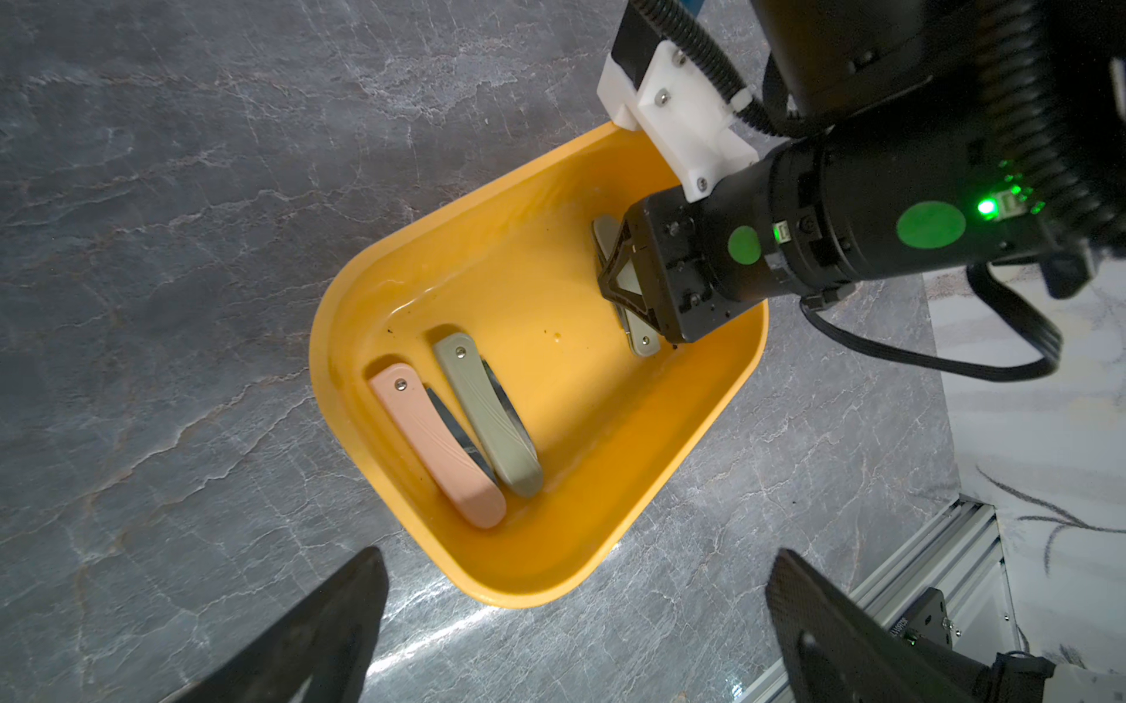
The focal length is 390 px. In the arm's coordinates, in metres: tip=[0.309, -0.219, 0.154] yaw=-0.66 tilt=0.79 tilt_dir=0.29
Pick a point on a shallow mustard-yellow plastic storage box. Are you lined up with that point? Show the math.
Shallow mustard-yellow plastic storage box: pixel (490, 269)
Going straight down, the gripper lands at: (444, 482)
Offset right in the image ≈ 0.024 m
Offset up in the image ≈ 0.115 m
Image right, in the arm's axes = (cos(yaw), sin(yaw)) = (cos(-0.66), sin(-0.66)) = (0.790, -0.613)
Image up, in the arm's axes = (-sin(yaw), cos(yaw)) = (0.613, 0.790)
Move = offset right × image right + offset up × image up = 0.024 × (0.790, -0.613) + 0.115 × (0.613, 0.790) = (0.089, 0.076) m
New position = tip + move = (0.309, -0.219) + (0.089, 0.076) = (0.398, -0.143) m
Distance to move = √(0.089² + 0.076²) = 0.117 m
Lined up (within 0.02 m)? 0.117 ≥ 0.02, so no
